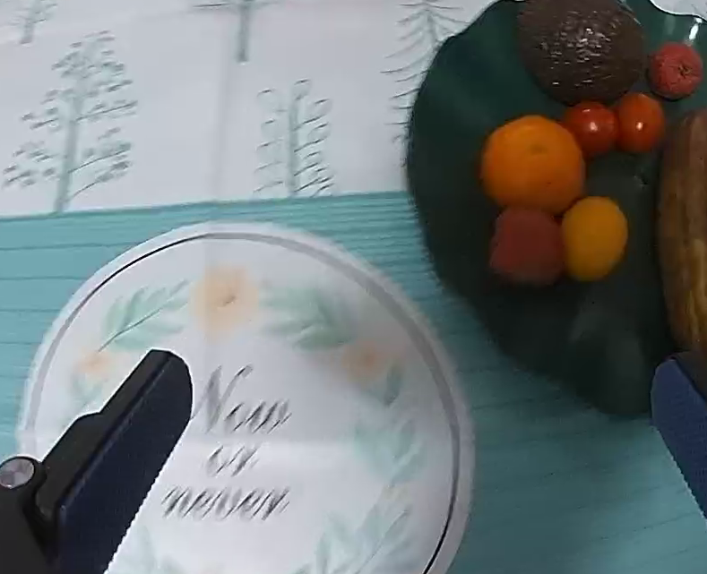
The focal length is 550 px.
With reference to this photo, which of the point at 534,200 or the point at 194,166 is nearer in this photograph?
the point at 534,200

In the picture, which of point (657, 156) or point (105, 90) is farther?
point (105, 90)

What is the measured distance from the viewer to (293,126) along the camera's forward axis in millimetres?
270

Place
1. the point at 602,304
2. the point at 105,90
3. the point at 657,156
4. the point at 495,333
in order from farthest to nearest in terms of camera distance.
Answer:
1. the point at 105,90
2. the point at 657,156
3. the point at 602,304
4. the point at 495,333

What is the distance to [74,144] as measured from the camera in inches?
10.77

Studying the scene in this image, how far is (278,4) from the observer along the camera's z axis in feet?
0.983

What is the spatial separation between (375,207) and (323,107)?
6.4 centimetres

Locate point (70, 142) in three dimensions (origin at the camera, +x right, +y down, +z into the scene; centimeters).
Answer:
(-16.2, -7.4, 27.4)

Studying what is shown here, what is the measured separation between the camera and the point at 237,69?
0.284 meters

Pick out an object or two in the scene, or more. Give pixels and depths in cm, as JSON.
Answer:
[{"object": "round emblem", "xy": [249, 437], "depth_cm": 22.3}]

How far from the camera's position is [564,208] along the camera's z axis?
223mm

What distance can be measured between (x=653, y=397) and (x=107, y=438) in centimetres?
10.8

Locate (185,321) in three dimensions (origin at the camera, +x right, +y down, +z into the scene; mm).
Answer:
(-75, 17, 240)

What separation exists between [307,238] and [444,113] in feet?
0.282

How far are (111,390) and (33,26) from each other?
262 millimetres

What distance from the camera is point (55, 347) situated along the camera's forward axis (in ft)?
0.778

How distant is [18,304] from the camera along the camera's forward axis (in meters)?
0.245

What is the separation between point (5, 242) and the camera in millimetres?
256
